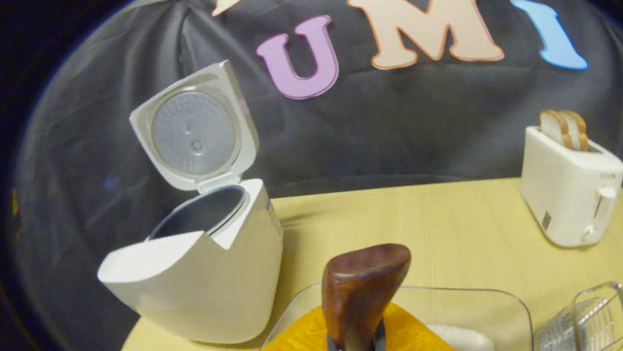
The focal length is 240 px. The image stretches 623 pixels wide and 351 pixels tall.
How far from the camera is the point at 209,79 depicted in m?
0.324

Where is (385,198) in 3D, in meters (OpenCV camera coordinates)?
(0.170, 0.059, 0.509)

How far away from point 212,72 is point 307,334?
39.4cm

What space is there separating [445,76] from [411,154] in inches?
10.74

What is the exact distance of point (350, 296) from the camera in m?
0.068

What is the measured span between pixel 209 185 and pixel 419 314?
432 millimetres

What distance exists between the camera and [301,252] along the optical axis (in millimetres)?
412

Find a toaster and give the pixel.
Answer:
(568,182)

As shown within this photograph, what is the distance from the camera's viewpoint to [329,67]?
601 millimetres

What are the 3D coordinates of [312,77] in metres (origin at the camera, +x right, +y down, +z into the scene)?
(-0.012, -0.335, 0.633)

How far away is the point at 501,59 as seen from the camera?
366mm

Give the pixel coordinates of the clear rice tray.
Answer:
(463, 319)

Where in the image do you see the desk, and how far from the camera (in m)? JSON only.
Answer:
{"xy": [443, 226], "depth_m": 0.355}

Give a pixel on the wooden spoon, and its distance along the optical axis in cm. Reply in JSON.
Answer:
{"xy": [360, 298], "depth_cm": 6.8}

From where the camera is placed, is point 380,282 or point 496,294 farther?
point 496,294

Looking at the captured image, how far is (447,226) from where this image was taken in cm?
34.9

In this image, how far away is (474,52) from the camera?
400 mm

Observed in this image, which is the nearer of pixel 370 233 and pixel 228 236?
pixel 228 236

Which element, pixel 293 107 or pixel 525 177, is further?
pixel 293 107

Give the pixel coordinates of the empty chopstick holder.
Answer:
(582, 333)

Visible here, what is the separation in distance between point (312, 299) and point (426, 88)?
59.5 centimetres

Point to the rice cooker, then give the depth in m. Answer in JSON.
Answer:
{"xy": [199, 276], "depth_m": 0.184}

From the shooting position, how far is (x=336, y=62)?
0.585 m
